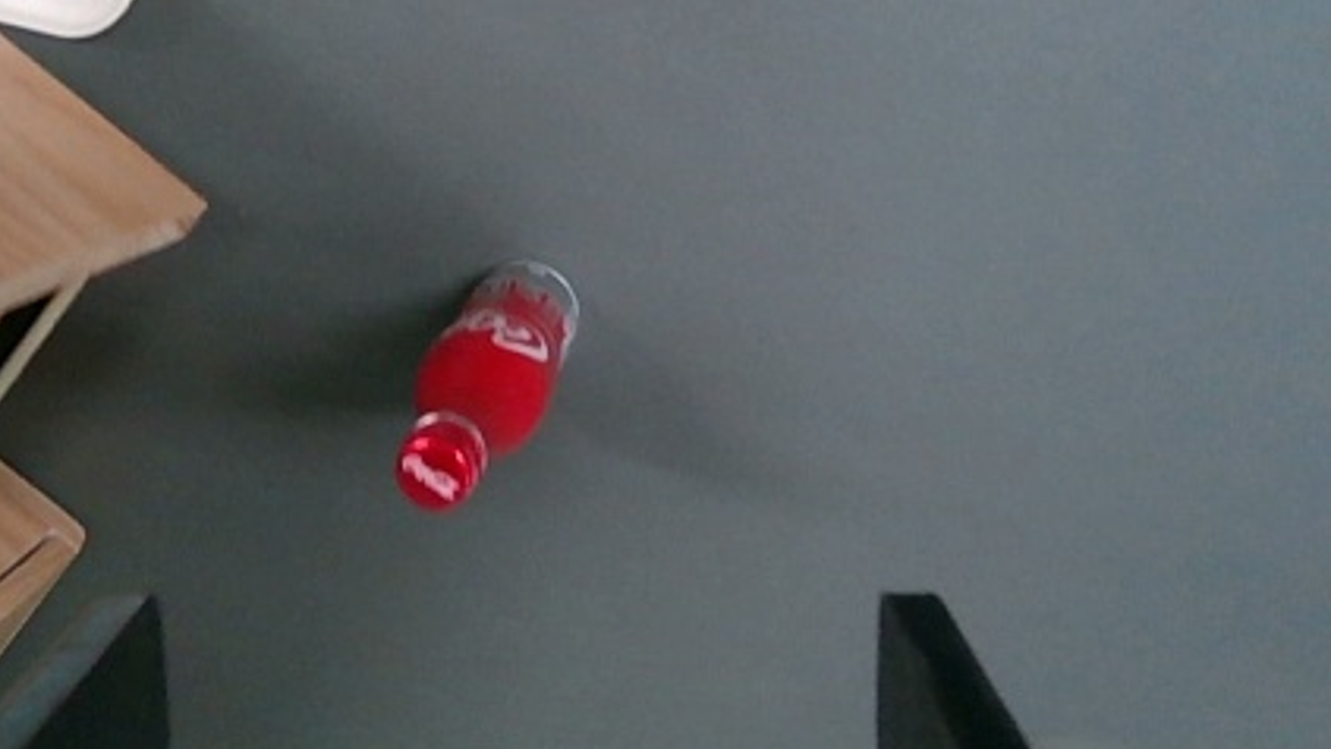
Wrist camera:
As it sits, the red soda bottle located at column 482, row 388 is 7.5in tall.
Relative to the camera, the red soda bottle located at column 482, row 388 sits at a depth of 18.0in.
